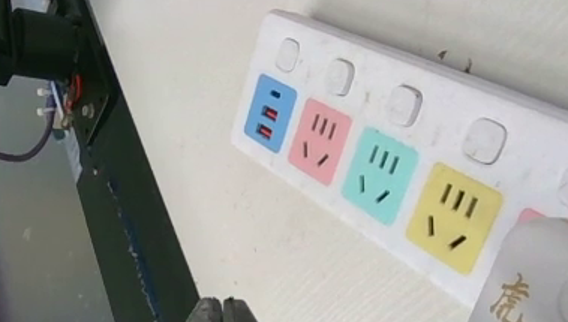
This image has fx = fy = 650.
> i need the depth for the point at (451, 131)
25.5 cm.
> quick check: the point at (165, 104) or the point at (523, 207) closer to cam?
The point at (523, 207).
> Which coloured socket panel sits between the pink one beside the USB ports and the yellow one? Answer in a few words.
The mint green panel
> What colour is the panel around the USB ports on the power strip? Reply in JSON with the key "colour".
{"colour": "blue"}
> Which is the more faraway one, the point at (135, 5) or the point at (426, 113)?
The point at (135, 5).
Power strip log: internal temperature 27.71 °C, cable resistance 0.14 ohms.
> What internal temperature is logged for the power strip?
The power strip's logged internal temperature is 27.71 °C.
> does the point at (161, 21) sit closer to the lens than the long white power strip at (447, 110) does
(yes/no)
No.
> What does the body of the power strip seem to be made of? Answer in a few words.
Hard plastic
